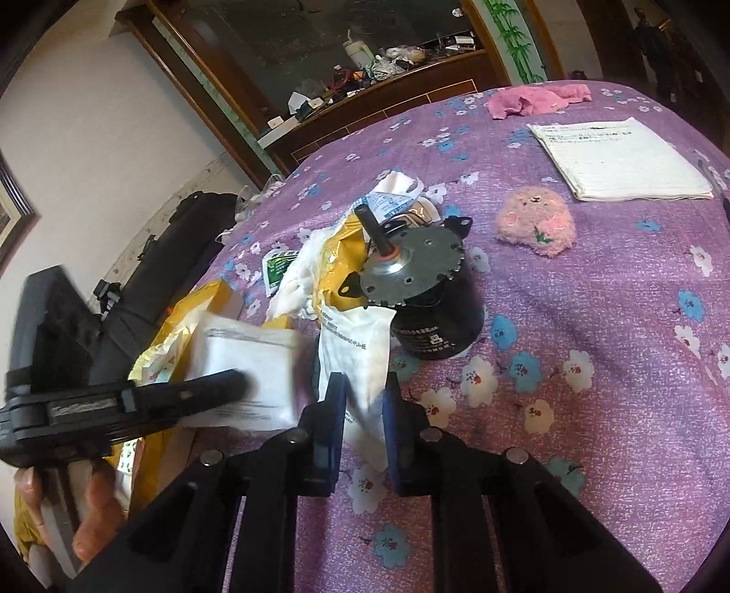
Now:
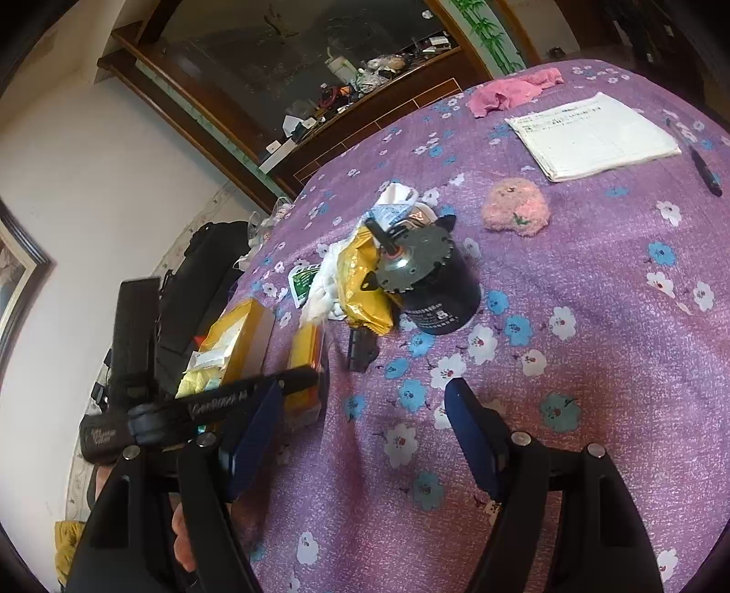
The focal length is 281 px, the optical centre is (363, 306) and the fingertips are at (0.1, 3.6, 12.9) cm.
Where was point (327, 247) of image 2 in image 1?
[310, 233]
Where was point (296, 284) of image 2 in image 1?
[270, 270]
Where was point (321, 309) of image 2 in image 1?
[292, 305]
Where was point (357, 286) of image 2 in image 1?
[334, 287]
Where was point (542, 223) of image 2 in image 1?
[566, 244]
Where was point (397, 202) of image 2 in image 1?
[397, 192]
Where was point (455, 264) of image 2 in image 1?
[462, 280]
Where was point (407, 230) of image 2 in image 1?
[406, 226]
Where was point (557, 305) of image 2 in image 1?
[575, 348]
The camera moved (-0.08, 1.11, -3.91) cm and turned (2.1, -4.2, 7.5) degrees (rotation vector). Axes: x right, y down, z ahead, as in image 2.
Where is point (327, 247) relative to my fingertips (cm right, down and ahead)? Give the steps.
In image 1: (310, 233)
Lens distortion: small
With the camera's turn undone = (310, 233) rotated by (-2.1, 4.2, -7.5) degrees = (323, 251)
Disparity in x = 323 − 327 = -4 px, too small to triangulate
Depth ≈ 36.1 cm
Right of the camera = (x − centre x) × depth ÷ focal length = (327 − 363) × 36.1 ÷ 281 = -4.6 cm
Down from the camera = (y − centre y) × depth ÷ focal length = (247 − 306) × 36.1 ÷ 281 = -7.6 cm
Offset = (right, down, depth) − fingertips = (-4.6, -7.6, 36.1) − (0.1, 3.6, 12.9) = (-4.7, -11.2, 23.2) cm
Between the fingers? no
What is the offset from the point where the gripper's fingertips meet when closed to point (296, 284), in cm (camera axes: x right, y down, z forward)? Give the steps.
In image 1: (270, 270)
Lens distortion: small
With the camera's turn undone = (270, 270) rotated by (-2.1, 4.2, -7.5) degrees = (289, 292)
Disparity in y = 292 − 284 = 8 px, too small to triangulate
Depth ≈ 34.0 cm
Right of the camera ≈ -8.2 cm
Down from the camera ≈ -2.8 cm
Offset = (right, down, depth) − fingertips = (-8.2, -2.8, 34.0) − (0.1, 3.6, 12.9) = (-8.3, -6.4, 21.1) cm
Between the fingers? no
